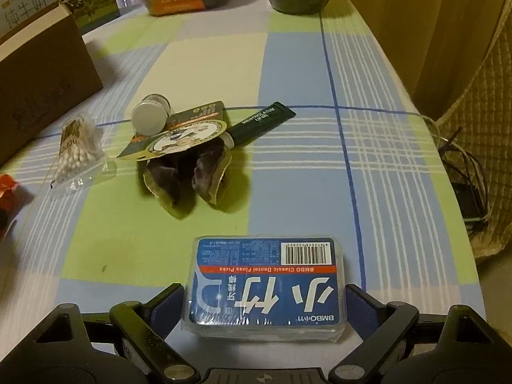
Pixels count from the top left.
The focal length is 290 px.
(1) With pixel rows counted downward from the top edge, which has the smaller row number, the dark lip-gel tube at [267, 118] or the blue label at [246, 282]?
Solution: the dark lip-gel tube
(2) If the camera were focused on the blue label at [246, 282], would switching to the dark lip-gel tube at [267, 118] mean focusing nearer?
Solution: no
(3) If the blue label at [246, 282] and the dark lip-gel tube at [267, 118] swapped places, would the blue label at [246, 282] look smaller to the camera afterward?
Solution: yes
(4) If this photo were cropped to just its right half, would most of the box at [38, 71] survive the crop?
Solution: no
